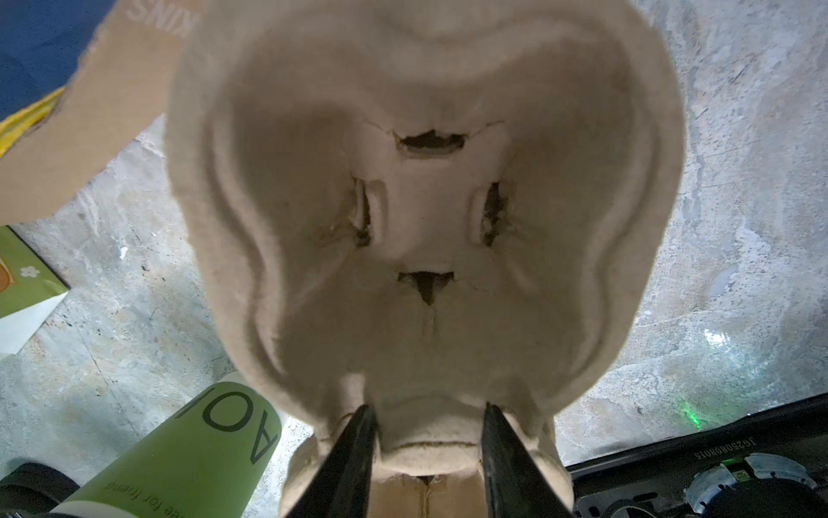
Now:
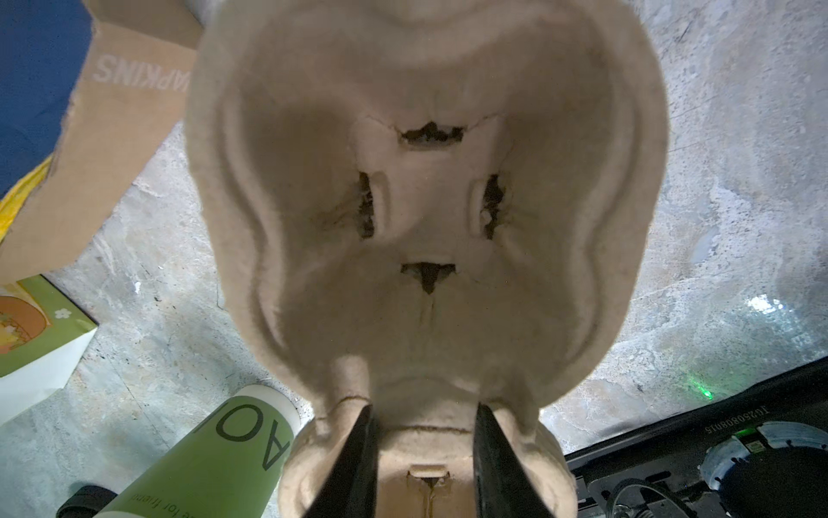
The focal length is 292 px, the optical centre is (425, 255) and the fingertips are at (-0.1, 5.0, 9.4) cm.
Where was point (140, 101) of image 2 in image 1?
[169, 51]
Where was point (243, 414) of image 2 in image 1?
[232, 402]
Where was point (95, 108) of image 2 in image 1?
[119, 49]
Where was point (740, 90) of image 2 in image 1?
[779, 138]
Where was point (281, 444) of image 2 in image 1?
[269, 437]
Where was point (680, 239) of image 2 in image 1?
[701, 272]
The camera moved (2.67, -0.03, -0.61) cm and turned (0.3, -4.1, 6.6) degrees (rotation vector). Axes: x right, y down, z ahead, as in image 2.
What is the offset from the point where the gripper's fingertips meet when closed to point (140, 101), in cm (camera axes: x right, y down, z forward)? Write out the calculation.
Same point in image 1: (169, 51)
Lens distortion: small
With the camera's turn undone = (169, 51) rotated by (-0.3, 4.1, -6.6) degrees = (185, 93)
Disparity in x = 185 - 140 = 45 px
Pixels from centre = 185 - 425 = -240 px
Depth = (focal length * move right - pixels from centre * move ahead) / disparity = (292 * 2.67 - (-240) * (-0.61)) / 45 = (779.64 - 146.4) / 45 = 633.24 / 45 = 14.1 cm
Right of the camera ~ -13.9 cm
Down from the camera ~ -7.0 cm
Offset = (right, down, depth) - fingertips = (-13.9, -7.0, 14.1) - (-0.1, 5.0, 9.4) = (-13.8, -12.0, 4.7) cm
If I closed now, would that point be between the fingertips? no
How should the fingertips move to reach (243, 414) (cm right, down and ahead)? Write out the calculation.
Same point in image 1: (232, 402)
Lens distortion: small
With the camera's turn undone = (232, 402) rotated by (-0.3, 4.1, -6.6) degrees = (277, 417)
Disparity in x = 277 - 243 = 34 px
Pixels from centre = 277 - 425 = -148 px
Depth = (focal length * move right - pixels from centre * move ahead) / disparity = (292 * 2.67 - (-148) * (-0.61)) / 34 = (779.64 - 90.28) / 34 = 689.36 / 34 = 20.3 cm
Right of the camera ~ -12.8 cm
Down from the camera ~ 10.4 cm
Offset = (right, down, depth) - fingertips = (-12.8, 10.4, 20.3) - (-0.1, 5.0, 9.4) = (-12.7, 5.4, 10.9) cm
If I closed now, would that point be between the fingertips? no
